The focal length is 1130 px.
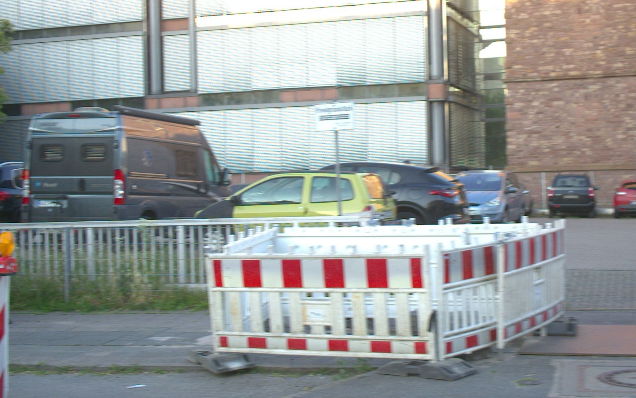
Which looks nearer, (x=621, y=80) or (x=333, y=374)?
(x=333, y=374)

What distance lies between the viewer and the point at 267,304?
1202 centimetres

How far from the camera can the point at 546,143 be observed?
49718mm

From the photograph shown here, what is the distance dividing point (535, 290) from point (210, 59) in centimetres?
4515

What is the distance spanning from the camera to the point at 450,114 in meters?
51.2

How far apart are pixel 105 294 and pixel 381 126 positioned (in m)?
37.5

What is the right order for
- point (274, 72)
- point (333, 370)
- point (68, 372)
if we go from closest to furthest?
point (333, 370)
point (68, 372)
point (274, 72)

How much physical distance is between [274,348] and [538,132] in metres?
41.2

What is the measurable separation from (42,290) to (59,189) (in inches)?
194

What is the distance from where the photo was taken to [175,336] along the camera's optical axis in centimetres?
1255

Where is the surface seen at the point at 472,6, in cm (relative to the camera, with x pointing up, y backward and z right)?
(904, -5500, 760)

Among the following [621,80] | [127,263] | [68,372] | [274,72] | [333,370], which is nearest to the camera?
[333,370]

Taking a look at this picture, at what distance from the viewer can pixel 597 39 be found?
49.0m

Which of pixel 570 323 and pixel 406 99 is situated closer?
pixel 570 323

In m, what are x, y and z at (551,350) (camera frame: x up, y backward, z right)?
(-1.46, -10.74, 2.22)

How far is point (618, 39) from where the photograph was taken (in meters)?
48.7

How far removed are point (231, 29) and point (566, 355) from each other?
45.2 metres

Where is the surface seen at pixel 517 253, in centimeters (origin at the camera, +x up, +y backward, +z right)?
(-52, -1010, 179)

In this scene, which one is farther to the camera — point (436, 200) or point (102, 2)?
point (102, 2)

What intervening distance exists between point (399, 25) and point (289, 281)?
4249 cm

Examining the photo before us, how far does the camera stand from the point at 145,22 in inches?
2191

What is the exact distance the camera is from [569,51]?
49337 mm

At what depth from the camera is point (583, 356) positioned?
10.3 m
